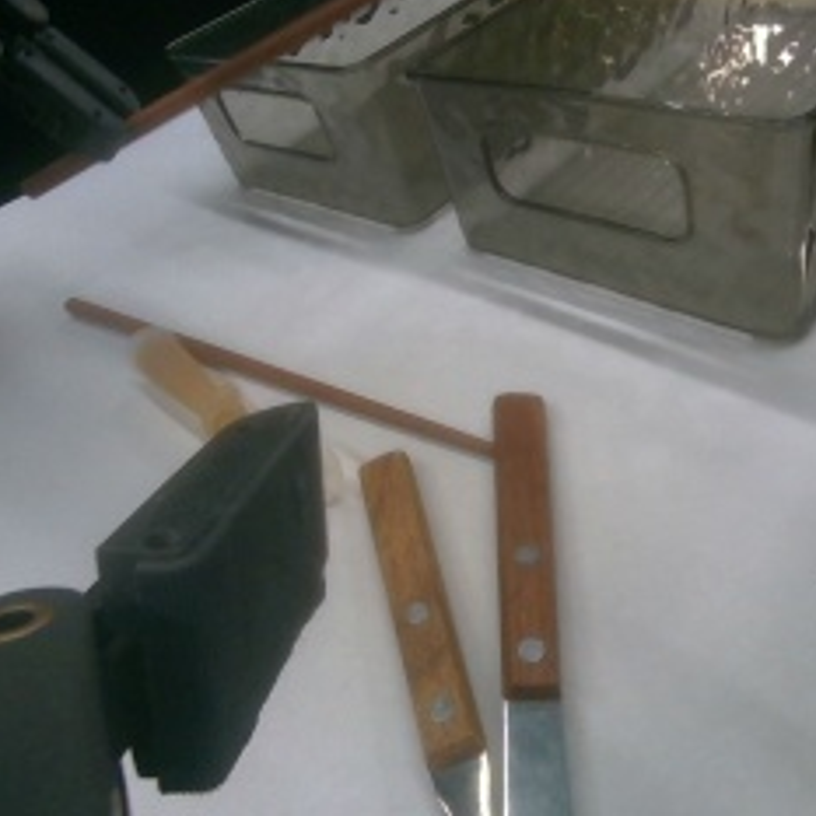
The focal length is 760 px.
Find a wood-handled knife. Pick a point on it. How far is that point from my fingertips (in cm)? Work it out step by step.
Where the fingertips would meet: at (574, 440), depth ≈ 11.2 cm
Wood-handled knife: at (457, 751), depth ≈ 16.2 cm
Ahead = object depth − fingertip depth = 16.2 − 11.2 = 5.0 cm
Right of the fingertips ≈ -2.1 cm
Down from the fingertips ≈ 6.9 cm
Total distance = √(ahead² + right² + down²) = √(5.0² + (-2.1)² + 6.9²) = 8.8 cm
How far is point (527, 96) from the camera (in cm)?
24.1
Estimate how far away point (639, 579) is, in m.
0.196
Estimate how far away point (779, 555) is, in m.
0.192
